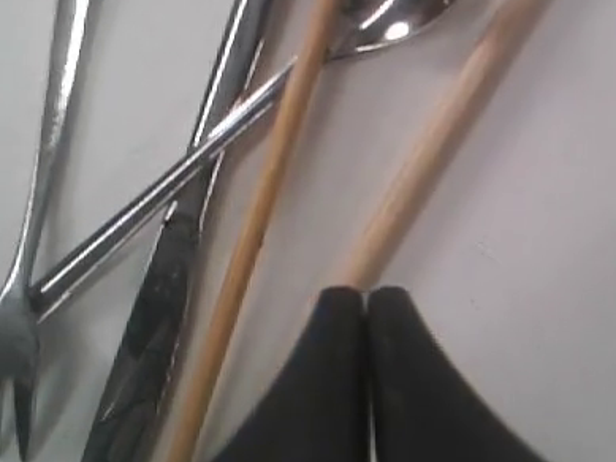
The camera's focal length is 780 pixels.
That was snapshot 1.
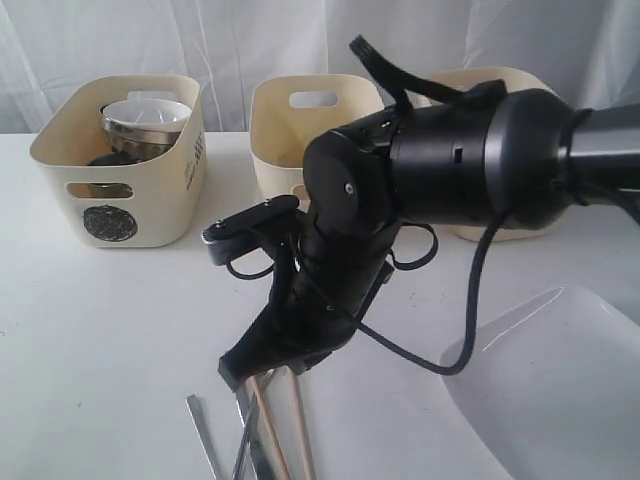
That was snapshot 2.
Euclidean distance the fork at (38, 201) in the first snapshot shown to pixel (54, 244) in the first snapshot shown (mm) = 13
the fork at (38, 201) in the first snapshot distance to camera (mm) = 220
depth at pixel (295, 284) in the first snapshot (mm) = 218
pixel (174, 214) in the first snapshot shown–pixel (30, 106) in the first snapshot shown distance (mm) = 52
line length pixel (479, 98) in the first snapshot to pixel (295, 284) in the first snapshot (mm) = 71
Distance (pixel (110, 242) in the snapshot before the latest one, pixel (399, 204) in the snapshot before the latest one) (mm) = 80
